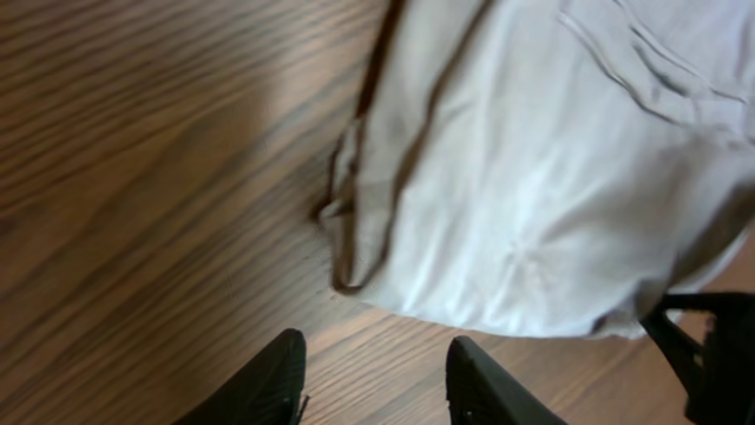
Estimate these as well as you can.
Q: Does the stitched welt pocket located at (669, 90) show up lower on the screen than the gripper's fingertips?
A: no
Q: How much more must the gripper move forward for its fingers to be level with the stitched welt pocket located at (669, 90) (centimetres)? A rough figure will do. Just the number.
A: 16
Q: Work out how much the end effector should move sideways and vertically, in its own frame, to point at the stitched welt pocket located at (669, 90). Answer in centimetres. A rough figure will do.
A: 17 to the right / 4 up
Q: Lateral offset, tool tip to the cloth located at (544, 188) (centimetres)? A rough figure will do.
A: 9 to the right
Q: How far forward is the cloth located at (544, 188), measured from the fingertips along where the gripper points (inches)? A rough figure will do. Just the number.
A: 4
